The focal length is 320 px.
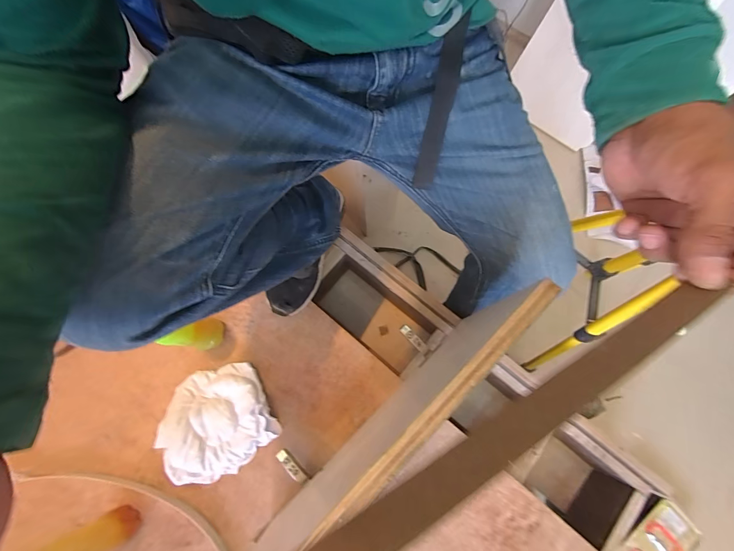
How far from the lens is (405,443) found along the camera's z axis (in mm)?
293

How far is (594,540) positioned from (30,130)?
0.874 meters

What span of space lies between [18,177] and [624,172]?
407 millimetres

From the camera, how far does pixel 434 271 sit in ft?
3.302

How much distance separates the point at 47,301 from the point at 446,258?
942 mm

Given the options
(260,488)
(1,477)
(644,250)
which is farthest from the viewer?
(260,488)

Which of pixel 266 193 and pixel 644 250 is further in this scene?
pixel 266 193

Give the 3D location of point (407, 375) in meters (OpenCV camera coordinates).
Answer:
(0.078, 0.193, 0.624)

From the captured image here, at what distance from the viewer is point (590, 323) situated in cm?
62.7

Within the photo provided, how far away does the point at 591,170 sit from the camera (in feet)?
3.447

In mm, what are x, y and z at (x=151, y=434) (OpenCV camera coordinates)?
(-391, 288, 587)

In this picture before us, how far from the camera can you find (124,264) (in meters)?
0.236

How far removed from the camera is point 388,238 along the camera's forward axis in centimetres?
104.1

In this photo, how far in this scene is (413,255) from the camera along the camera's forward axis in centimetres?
101.3

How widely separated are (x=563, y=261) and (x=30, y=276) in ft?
1.754

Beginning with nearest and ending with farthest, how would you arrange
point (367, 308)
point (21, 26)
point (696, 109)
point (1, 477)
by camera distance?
point (1, 477) < point (21, 26) < point (696, 109) < point (367, 308)

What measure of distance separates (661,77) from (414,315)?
2.005ft

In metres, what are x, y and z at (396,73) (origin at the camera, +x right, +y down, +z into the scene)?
(0.031, -0.207, 0.333)

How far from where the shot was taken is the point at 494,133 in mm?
394

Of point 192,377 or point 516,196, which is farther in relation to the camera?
point 192,377

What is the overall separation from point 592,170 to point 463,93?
3.039 ft

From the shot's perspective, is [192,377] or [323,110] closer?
[323,110]

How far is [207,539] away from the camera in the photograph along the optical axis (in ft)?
1.802
